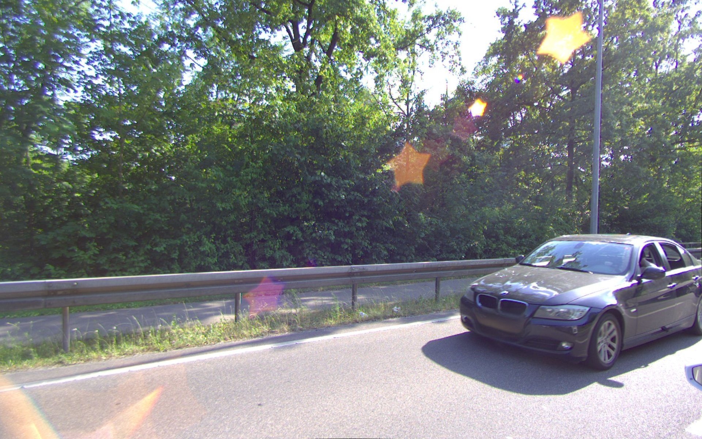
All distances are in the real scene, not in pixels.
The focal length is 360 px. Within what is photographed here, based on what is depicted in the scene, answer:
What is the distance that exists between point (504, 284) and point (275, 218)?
597 cm

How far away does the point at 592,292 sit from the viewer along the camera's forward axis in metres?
5.30

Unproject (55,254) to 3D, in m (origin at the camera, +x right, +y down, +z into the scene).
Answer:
(-6.11, 0.64, 7.38)

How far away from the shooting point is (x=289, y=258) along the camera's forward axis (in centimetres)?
910

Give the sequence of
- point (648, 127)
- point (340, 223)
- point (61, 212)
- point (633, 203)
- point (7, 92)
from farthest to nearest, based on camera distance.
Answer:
point (633, 203), point (648, 127), point (340, 223), point (61, 212), point (7, 92)

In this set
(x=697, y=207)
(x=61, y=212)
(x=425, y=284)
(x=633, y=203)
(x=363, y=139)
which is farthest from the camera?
(x=697, y=207)

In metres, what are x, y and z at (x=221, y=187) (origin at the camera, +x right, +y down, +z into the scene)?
(-3.08, -0.77, 8.36)

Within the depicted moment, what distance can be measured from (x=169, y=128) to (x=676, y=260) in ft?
38.3

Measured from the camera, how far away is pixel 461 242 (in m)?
12.5

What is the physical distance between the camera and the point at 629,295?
4961mm

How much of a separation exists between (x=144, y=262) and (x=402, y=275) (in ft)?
17.8

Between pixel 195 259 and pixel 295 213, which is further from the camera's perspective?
pixel 295 213

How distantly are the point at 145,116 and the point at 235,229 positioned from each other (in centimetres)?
291

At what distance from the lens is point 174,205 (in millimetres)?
8000

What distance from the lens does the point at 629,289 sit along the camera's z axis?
493 centimetres

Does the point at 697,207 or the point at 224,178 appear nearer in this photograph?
the point at 224,178

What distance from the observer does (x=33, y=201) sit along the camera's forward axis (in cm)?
743

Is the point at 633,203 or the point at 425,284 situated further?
the point at 633,203

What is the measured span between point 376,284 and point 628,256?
5.25 metres

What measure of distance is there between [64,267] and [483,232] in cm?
1240

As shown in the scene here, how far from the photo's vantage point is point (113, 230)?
7.70 metres

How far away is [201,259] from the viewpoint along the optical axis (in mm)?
8120

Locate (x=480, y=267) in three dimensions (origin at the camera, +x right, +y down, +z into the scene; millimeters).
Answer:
(2737, 941, 7773)
